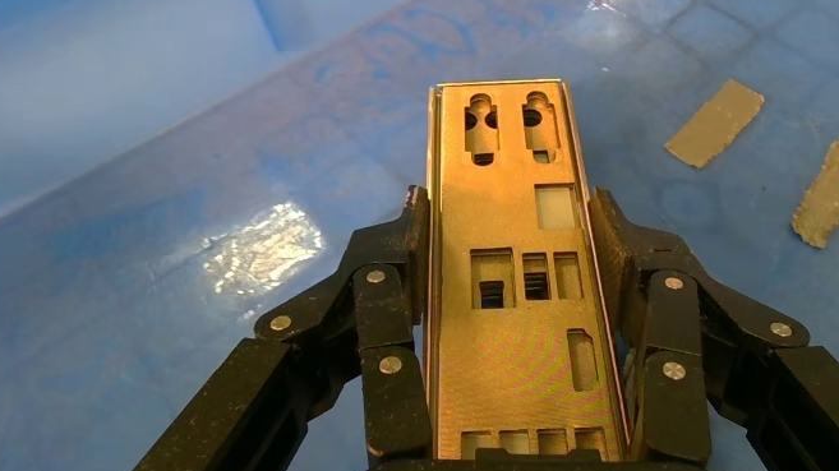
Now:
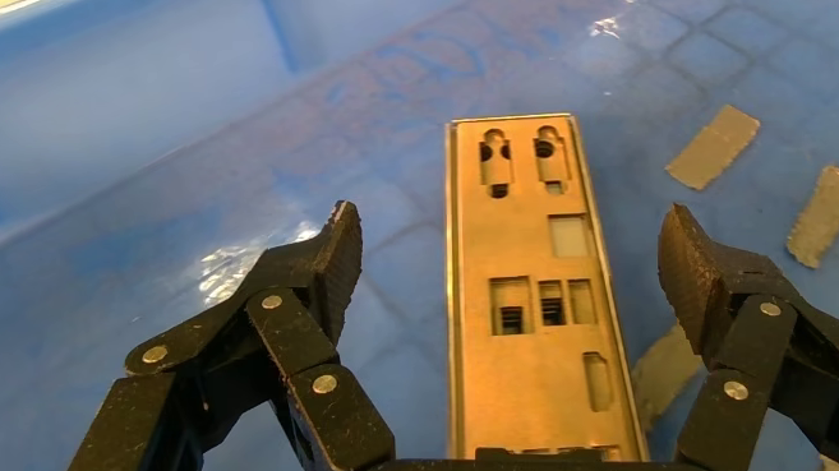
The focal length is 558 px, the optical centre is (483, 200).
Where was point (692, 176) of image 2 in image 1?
[692, 154]
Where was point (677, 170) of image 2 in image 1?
[676, 147]
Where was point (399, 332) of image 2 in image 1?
hidden
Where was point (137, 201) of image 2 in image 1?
[118, 185]
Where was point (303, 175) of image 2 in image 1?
[288, 157]
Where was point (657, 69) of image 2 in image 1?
[656, 44]
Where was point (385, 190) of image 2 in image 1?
[372, 172]
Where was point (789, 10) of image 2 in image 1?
out of view
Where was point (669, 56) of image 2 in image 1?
[670, 30]
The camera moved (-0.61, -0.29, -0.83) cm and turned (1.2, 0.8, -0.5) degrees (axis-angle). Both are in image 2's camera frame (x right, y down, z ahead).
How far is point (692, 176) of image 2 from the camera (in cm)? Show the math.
Match in image 1: (692, 154)
Lens distortion: small
Corrected for the turn = (692, 154) rotated by (-1.2, -0.8, 0.5) degrees = (683, 168)
Parallax in x = 683 - 692 = -9 px, too small to triangulate
Depth by eye ≈ 20.8 cm
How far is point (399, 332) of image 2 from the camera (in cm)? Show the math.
Match in image 1: hidden, so can't triangulate
Depth by eye ≈ 17.7 cm
